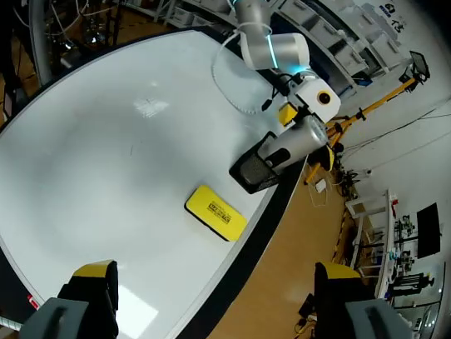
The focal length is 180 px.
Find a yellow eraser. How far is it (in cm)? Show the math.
Pixel: (204, 205)
Endpoints: (192, 194), (240, 233)
Apparent size = √((240 − 192)² + (233 − 194)²) = 62 px
Real size ≈ 11.0 cm
Depth = focal length × real size / apparent size = 180 × 11.0 / 62 = 31.9 cm
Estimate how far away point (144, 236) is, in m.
0.259
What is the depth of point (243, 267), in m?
0.316
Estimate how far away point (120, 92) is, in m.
0.303
